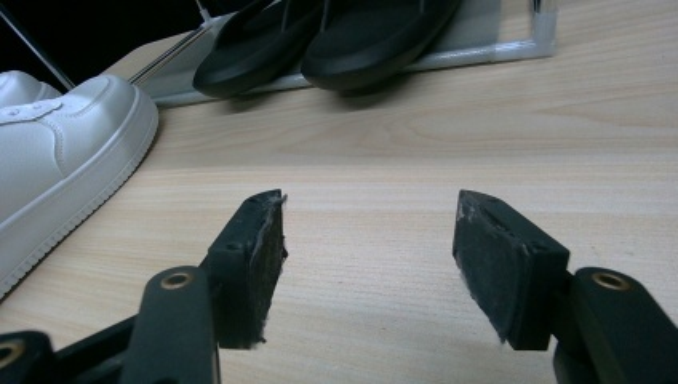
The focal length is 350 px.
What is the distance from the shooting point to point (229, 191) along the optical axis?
22.5 cm

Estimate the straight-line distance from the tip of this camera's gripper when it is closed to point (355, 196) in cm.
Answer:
7.2

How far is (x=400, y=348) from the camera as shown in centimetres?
12.3

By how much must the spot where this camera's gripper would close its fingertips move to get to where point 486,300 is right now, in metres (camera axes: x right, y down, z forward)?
(0.027, 0.019, -0.030)

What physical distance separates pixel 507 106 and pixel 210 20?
54.0 cm

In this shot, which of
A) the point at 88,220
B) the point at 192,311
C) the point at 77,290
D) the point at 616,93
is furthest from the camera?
the point at 88,220

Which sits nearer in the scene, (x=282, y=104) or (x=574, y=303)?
(x=574, y=303)

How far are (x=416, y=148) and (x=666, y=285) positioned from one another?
117 millimetres

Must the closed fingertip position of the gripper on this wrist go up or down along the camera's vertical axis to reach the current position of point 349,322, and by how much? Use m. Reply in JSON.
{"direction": "down", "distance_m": 0.045}

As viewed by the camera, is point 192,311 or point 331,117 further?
point 331,117

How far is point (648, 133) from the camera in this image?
151mm

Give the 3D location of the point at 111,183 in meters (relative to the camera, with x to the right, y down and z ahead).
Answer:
(-0.179, -0.007, 0.272)

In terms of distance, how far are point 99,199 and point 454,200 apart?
26.0 cm

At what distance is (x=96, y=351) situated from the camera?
0.061 m

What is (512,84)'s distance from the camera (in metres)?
0.206

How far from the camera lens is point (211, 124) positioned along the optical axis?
1.002ft

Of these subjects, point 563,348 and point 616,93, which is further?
point 616,93

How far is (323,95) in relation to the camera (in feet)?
0.899

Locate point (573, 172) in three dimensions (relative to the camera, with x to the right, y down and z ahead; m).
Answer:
(0.102, -0.009, 0.150)

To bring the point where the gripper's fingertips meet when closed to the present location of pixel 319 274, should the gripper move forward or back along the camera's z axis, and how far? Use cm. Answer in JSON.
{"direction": "forward", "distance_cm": 4.4}

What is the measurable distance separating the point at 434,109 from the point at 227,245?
0.577ft

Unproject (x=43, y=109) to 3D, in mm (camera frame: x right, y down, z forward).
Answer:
(-222, -62, 260)

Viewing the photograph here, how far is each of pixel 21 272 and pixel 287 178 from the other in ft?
0.620

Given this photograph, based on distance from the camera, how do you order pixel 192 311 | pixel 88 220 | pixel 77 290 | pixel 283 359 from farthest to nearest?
pixel 88 220 > pixel 77 290 > pixel 283 359 > pixel 192 311

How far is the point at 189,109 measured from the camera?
0.346 m

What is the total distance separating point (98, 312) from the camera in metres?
0.186

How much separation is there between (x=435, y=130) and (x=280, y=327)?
5.26 inches
